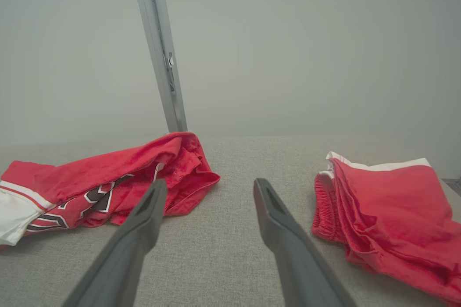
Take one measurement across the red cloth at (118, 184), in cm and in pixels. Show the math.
Actual size ≈ 25.1 cm
Edges: (30, 200), (209, 168)
Size in the image = √((209 - 30)² + (200 - 168)²) = 182 px
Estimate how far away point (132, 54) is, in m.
0.663
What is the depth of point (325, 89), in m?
0.633
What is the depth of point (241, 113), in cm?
72.3
